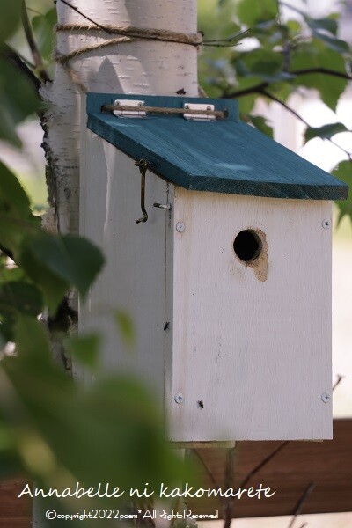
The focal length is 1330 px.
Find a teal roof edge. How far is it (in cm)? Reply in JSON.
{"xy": [212, 151], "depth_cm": 98.6}
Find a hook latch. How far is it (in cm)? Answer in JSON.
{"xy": [143, 172], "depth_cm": 94.5}
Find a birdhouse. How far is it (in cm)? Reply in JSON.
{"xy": [212, 265], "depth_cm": 93.9}
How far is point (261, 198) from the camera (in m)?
0.957
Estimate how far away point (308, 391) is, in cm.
97.8
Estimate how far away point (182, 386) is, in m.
0.927
